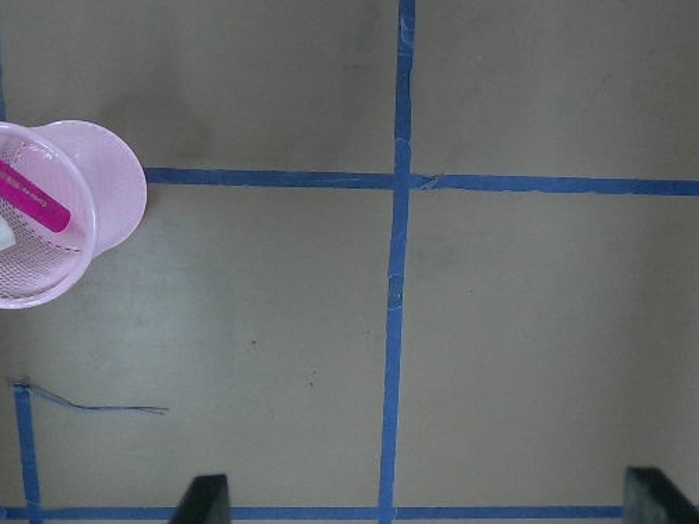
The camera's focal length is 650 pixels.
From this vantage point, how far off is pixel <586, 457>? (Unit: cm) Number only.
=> 46.1
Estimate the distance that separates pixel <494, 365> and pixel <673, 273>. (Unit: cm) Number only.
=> 13.4
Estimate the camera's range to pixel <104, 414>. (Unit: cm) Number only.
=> 44.7
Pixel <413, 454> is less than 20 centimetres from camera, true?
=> No.
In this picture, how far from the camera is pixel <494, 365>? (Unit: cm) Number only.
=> 44.2
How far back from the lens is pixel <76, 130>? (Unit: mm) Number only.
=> 371
